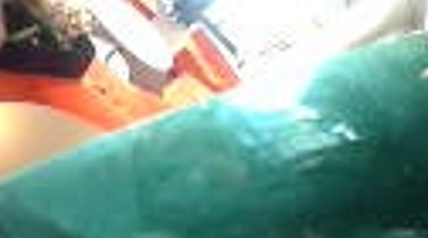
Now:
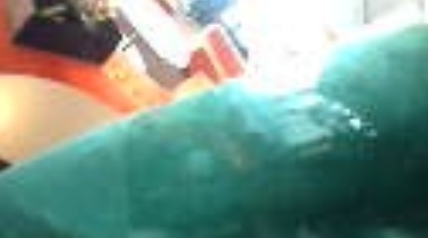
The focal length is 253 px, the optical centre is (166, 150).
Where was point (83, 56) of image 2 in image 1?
[61, 74]
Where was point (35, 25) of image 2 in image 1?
[9, 51]
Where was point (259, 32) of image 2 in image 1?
[244, 24]
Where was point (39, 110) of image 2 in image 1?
[17, 133]
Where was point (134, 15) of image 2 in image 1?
[112, 23]
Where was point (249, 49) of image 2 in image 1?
[237, 46]
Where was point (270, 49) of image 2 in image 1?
[255, 42]
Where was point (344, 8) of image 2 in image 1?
out of view
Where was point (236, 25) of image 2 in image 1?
[219, 21]
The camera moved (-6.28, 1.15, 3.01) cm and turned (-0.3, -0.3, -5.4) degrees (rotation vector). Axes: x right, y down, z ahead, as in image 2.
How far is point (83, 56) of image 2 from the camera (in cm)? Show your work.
In image 1: (61, 74)
Lens distortion: too large to triangulate
Depth ≈ 83.1 cm
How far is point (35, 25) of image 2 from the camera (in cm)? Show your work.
In image 1: (9, 51)
Lens distortion: too large to triangulate
Depth ≈ 60.6 cm
